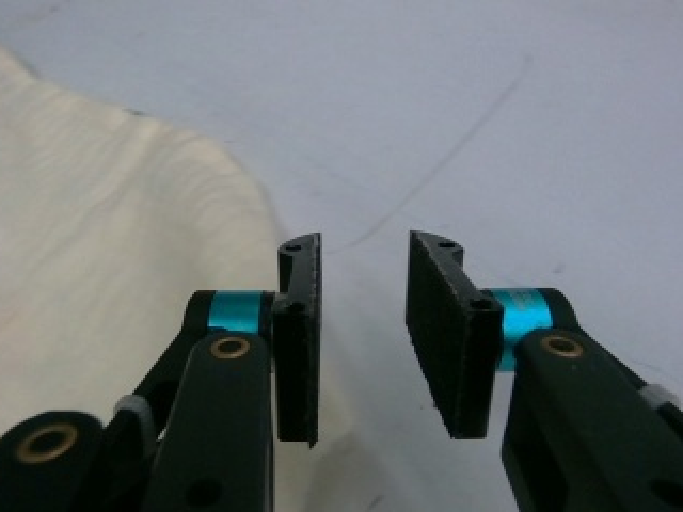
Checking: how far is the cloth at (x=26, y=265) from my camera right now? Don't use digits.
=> Eighteen centimetres.
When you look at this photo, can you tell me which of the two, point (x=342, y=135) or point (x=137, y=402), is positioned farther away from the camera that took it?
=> Point (x=342, y=135).
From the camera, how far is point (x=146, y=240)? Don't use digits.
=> Eighteen centimetres.
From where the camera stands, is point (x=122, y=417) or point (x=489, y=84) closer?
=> Point (x=122, y=417).
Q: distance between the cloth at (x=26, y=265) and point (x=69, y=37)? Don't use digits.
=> Sixteen centimetres.
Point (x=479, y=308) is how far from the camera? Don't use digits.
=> Eight centimetres.
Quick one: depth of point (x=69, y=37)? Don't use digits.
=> Twenty-six centimetres.
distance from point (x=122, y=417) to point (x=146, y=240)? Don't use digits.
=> Thirteen centimetres.
